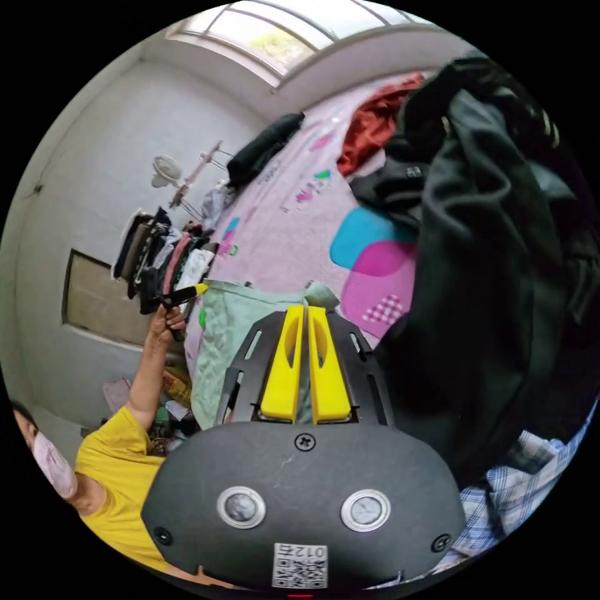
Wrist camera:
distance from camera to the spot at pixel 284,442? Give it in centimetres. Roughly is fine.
Around 4 centimetres
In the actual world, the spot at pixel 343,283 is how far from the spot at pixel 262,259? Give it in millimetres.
Around 340 millimetres
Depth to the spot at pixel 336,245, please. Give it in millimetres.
Around 392 millimetres
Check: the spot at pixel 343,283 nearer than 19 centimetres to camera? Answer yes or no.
No
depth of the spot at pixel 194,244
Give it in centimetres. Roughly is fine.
Around 129 centimetres
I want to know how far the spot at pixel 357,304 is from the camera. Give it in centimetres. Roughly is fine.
Around 31 centimetres
